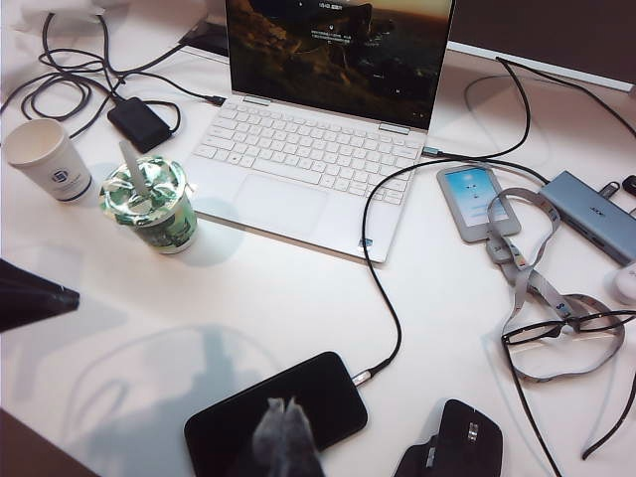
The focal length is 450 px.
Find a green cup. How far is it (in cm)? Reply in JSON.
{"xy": [160, 216], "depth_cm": 46.2}
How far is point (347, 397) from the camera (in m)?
0.436
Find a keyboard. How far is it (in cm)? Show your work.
Pixel: (330, 156)
Endpoints: (209, 129), (398, 169)
Size in the image = sqrt((398 - 209)^2 + (169 - 129)^2) = 193 px
Actual size: about 27.5 cm
Distance from the camera = focal length * actual size / size in the image = 450 * 27.5 / 193 = 64.1 cm
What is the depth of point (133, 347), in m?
0.490
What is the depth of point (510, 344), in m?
0.451
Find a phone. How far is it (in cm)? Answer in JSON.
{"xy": [220, 431], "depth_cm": 42.7}
